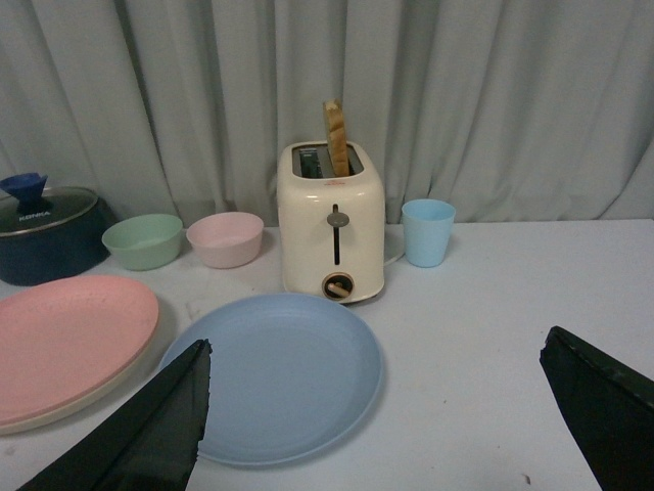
> The point at [129, 139] or the point at [463, 212]: which one is farther away from the camera?
Between the point at [129, 139] and the point at [463, 212], the more distant from the lens is the point at [463, 212].
> What is the depth value of the point at [540, 162]? [millimetres]
The point at [540, 162] sits 652 mm from the camera.
> Say which is nearer to the lens: the point at [110, 87] or the point at [186, 187].
The nearer to the camera, of the point at [110, 87] and the point at [186, 187], is the point at [110, 87].
> what's the real distance the point at [129, 139] to the point at [463, 212]
[millimetres]
The straight-line distance between the point at [129, 139] and the point at [463, 212] is 556 mm.
